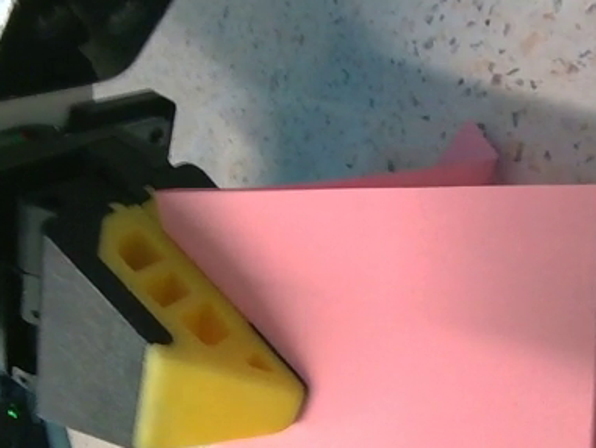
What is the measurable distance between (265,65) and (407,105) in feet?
0.30

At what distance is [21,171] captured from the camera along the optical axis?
147mm

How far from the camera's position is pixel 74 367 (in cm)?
14.4

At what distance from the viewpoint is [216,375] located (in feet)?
0.44

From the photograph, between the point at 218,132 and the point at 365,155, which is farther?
the point at 218,132

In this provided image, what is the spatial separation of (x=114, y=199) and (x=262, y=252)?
40mm

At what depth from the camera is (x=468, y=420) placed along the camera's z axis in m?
0.12

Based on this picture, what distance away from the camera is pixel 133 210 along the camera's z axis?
151mm

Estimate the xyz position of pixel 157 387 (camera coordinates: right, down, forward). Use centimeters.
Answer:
(-3.0, 3.5, 13.2)

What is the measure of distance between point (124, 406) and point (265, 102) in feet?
0.46

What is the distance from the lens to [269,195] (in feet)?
0.43

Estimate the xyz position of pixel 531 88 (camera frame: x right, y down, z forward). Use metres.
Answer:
(0.054, -0.031, 0.140)

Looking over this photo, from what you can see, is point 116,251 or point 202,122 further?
point 202,122

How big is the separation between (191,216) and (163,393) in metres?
0.04

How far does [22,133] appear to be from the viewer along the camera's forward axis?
16.3 centimetres

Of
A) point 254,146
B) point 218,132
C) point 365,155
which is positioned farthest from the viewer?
point 218,132

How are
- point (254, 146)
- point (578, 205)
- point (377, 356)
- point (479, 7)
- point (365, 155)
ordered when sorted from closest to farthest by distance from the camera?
point (578, 205) → point (377, 356) → point (479, 7) → point (365, 155) → point (254, 146)

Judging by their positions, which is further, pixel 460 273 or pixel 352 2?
pixel 352 2

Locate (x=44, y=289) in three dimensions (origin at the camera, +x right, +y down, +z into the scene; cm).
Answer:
(-5.6, 1.5, 14.0)

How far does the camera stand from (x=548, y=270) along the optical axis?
0.335 feet

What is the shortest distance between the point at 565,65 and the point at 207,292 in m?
0.10

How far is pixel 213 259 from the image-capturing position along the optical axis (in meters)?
0.15
